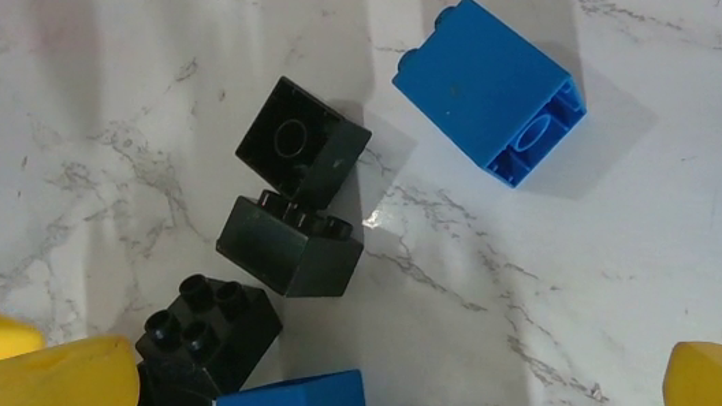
**If arms enter from the left and right edges of the photo and the nearer arm always does the grasp, should the left arm take the blue lego @ 490,90?**
no

**To get the blue lego @ 490,90 out of the picture by the shortest sideways route, do I slide it right or left?**
right

